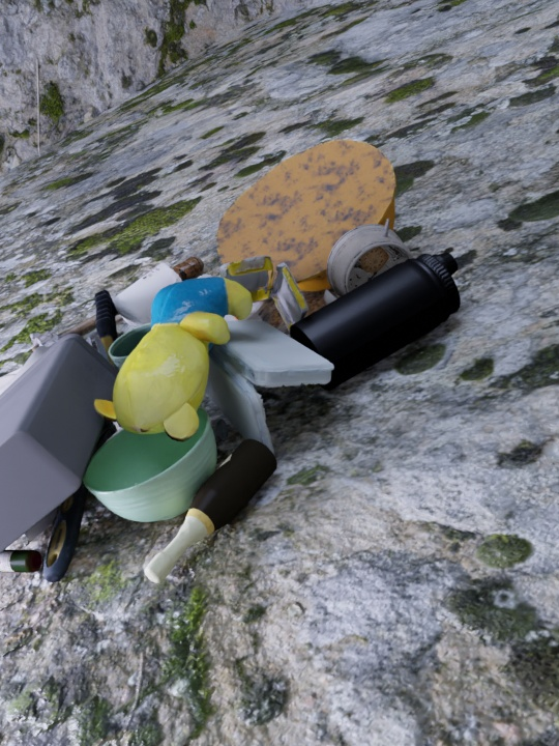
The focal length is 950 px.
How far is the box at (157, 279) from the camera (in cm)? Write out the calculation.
Edges: (122, 317), (202, 260)
True span ≈ 15.1 cm
Span in pixels = √((202 - 122)² + (317 - 260)²) = 98 px
Depth = focal length × true span / span in pixels = 950 × 15.1 / 98 = 146.4 cm
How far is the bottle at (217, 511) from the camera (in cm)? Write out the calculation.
Edges: (267, 447), (148, 579)
True span ≈ 17.7 cm
Span in pixels = √((267 - 148)² + (579 - 447)²) = 178 px
Depth = focal length × true span / span in pixels = 950 × 17.7 / 178 = 94.5 cm
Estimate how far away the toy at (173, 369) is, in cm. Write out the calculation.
Edges: (226, 278), (135, 433)
True span ≈ 19.6 cm
Span in pixels = √((226 - 135)² + (433 - 278)²) = 180 px
Depth = focal length × true span / span in pixels = 950 × 19.6 / 180 = 103.4 cm
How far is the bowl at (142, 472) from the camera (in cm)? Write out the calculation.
Edges: (83, 484), (216, 448)
True span ≈ 14.7 cm
Span in pixels = √((216 - 83)² + (484 - 448)²) = 138 px
Depth = focal length × true span / span in pixels = 950 × 14.7 / 138 = 101.2 cm
